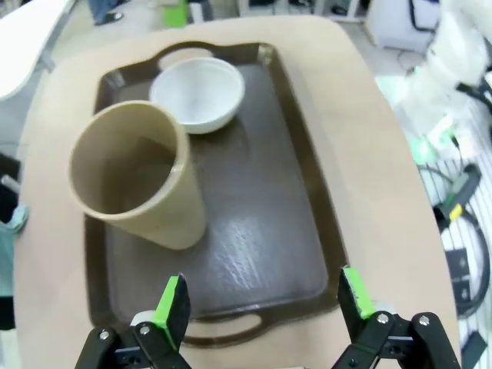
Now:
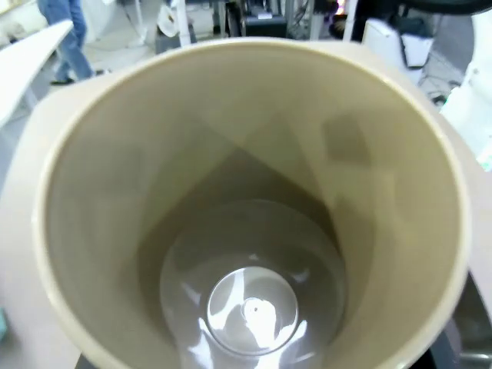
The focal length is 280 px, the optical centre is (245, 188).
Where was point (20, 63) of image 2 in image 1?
[34, 22]
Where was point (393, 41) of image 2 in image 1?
[403, 2]
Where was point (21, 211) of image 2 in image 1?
[44, 154]
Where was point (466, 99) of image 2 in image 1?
[423, 77]
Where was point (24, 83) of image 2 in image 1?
[39, 44]
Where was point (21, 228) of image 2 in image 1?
[45, 166]
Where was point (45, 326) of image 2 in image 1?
[60, 228]
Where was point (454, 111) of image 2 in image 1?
[413, 86]
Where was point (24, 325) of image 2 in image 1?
[46, 229]
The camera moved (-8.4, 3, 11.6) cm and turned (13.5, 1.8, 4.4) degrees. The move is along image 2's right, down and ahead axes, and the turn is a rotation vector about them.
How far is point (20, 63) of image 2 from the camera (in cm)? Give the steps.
Match in image 1: (34, 22)
Lens distortion: too large to triangulate
Depth by eye ≈ 55.2 cm
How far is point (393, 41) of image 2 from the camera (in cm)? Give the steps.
Match in image 1: (403, 2)
Lens distortion: too large to triangulate
Depth by eye ≈ 150.9 cm
